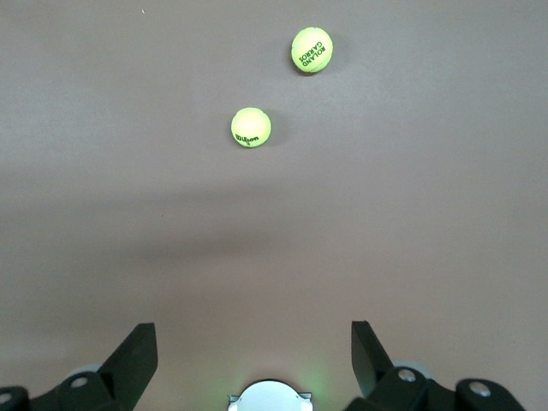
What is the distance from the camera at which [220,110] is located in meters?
0.60

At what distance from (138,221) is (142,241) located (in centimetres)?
4.1

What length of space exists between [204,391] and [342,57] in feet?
2.46

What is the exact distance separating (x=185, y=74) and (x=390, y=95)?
1.207ft

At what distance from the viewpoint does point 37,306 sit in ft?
2.29

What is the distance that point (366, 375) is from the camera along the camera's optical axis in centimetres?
12.6

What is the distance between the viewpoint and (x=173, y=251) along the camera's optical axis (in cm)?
66.4

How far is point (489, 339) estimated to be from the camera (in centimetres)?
69.5

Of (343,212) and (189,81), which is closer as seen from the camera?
(189,81)

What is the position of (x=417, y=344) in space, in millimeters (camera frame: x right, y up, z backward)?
(302, -294, -702)

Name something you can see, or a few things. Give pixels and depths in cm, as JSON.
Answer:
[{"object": "Wilson ball", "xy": [251, 128], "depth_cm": 55.0}]

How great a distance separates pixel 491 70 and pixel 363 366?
0.64 metres

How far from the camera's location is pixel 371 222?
0.64 metres

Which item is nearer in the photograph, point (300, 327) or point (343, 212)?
point (343, 212)

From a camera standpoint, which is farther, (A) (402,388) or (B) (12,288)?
(B) (12,288)

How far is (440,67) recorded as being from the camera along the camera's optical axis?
575 mm

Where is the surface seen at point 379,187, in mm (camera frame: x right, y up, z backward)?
(196, 36, -627)

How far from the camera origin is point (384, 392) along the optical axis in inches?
3.82
